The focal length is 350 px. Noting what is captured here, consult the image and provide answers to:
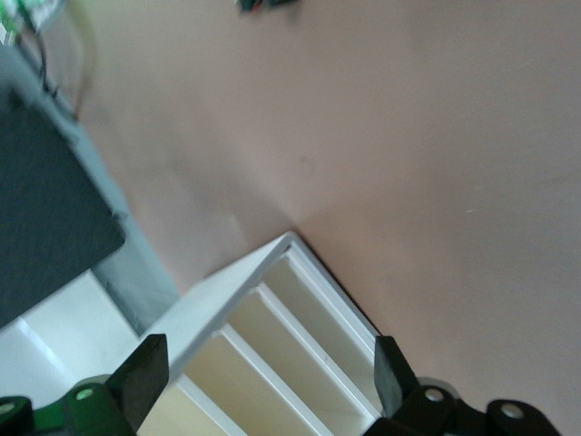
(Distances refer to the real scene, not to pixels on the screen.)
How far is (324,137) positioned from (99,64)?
38.1 cm

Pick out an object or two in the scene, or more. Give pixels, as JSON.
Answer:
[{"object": "cabinet", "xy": [263, 354]}]

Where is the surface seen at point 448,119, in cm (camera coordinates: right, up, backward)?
(12.8, 8.5, -29.1)

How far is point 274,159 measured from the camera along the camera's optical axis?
0.425 metres

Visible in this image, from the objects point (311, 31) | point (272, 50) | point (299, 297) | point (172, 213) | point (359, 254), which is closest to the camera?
point (311, 31)

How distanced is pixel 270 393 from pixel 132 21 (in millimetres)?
477

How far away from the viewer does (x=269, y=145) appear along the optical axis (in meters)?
0.419

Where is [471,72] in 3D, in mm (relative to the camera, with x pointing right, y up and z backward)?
(134, 113, -263)

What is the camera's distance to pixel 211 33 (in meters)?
0.374

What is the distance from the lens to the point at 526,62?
24.2cm

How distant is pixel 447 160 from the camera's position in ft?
1.016

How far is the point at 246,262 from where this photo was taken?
0.508 meters

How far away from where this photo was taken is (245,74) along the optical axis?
379 millimetres

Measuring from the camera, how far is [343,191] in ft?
1.295

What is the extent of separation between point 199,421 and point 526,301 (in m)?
0.349

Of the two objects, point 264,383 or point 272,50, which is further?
point 264,383

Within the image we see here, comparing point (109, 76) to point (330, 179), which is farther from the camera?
point (109, 76)

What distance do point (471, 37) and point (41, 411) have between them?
12.35 inches
